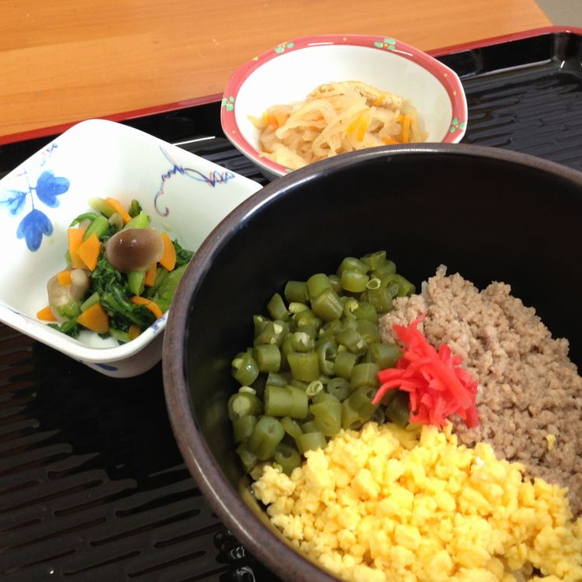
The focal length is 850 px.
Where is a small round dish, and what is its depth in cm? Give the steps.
Pixel: (339, 64)
Edges: (223, 95), (458, 78)
Apparent size = sqrt((458 - 223)**2 + (95 - 78)**2) = 236 px
Physical size ~ 10.3 cm
Depth = focal length * physical size / apparent size = 850 * 10.3 / 236 = 37.1 cm
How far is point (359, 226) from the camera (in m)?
0.283
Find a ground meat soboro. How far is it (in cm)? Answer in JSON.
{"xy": [514, 383], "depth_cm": 26.7}
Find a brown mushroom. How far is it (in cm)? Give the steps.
Pixel: (134, 249)
Edges: (105, 254), (163, 243)
Apparent size = sqrt((163 - 105)**2 + (254 - 243)**2) = 59 px
Physical size ~ 2.1 cm
Depth = focal length * physical size / apparent size = 850 * 2.1 / 59 = 30.3 cm
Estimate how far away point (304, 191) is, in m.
0.262
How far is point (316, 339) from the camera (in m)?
0.273
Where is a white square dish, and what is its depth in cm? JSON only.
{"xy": [42, 217], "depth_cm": 32.0}
